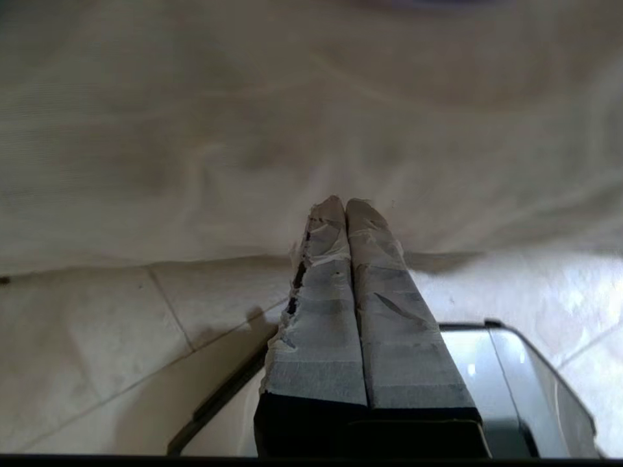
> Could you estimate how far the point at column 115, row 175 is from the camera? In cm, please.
17.2 cm.
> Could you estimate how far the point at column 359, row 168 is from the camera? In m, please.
0.191 m.
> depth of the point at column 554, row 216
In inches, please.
11.3 in.
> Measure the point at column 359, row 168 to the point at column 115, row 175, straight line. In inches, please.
4.1 in.
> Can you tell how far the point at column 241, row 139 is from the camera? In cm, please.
17.7 cm.
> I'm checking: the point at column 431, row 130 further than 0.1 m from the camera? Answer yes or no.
Yes.
